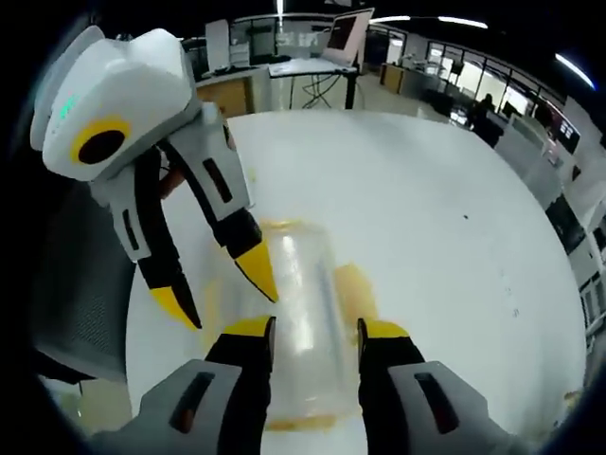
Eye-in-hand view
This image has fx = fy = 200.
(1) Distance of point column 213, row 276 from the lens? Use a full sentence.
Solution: From the lens, point column 213, row 276 is about 0.230 meters away.
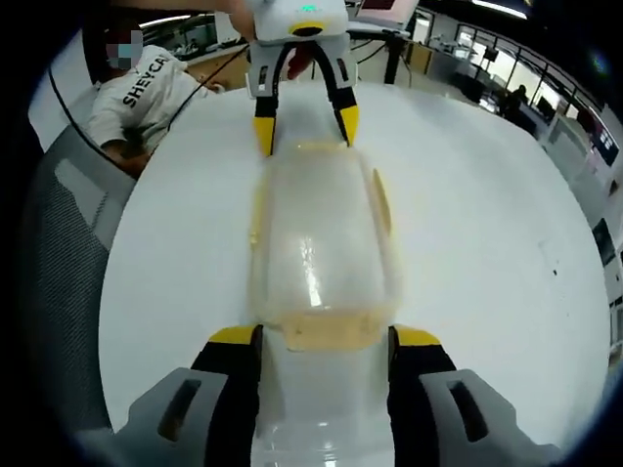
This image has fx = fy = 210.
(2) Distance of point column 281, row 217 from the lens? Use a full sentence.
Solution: From the lens, point column 281, row 217 is about 0.174 meters away.
